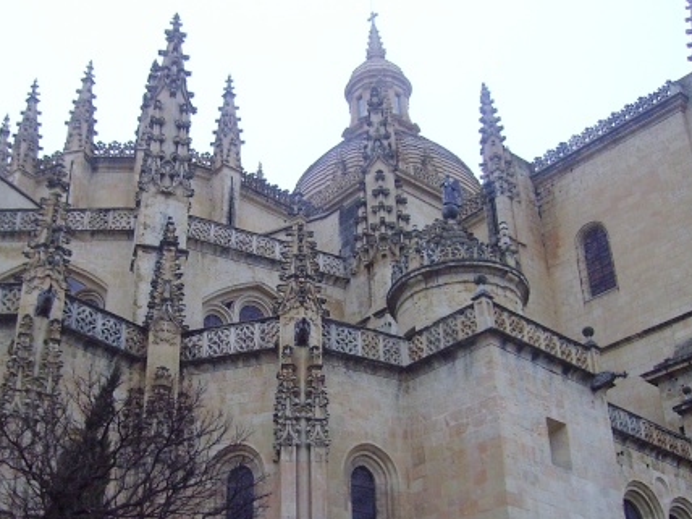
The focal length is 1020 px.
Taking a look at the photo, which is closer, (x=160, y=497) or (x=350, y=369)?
(x=160, y=497)

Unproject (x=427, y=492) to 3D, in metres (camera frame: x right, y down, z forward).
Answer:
(1.64, 4.69, 20.41)

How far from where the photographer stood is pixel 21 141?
3717 centimetres

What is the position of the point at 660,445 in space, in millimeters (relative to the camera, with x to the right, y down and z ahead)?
(7484, 4436, 24436)

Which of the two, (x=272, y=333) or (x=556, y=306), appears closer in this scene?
(x=272, y=333)

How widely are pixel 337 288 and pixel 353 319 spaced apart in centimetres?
146

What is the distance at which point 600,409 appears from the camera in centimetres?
2222

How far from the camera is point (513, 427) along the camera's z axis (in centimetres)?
1976

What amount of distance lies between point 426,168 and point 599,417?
76.7ft

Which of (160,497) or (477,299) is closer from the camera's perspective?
(160,497)

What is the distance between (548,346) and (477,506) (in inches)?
169

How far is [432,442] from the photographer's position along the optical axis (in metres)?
20.8

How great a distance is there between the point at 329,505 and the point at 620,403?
1285 centimetres

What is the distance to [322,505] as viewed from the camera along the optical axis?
18591 mm

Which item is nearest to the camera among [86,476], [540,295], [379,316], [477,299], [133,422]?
[86,476]

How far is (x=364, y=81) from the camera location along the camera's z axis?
56766mm

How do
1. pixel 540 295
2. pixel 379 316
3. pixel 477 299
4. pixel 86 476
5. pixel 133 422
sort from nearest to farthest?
pixel 86 476 < pixel 133 422 < pixel 477 299 < pixel 379 316 < pixel 540 295

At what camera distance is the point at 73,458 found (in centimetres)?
1379

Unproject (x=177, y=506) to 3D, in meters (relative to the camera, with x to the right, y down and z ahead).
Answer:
(-2.53, 3.70, 14.99)

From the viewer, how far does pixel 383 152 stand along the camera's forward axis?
103 ft

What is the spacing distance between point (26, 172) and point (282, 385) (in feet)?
66.8

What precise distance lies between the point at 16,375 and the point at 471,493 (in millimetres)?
8956

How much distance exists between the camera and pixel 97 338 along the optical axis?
21.0 m
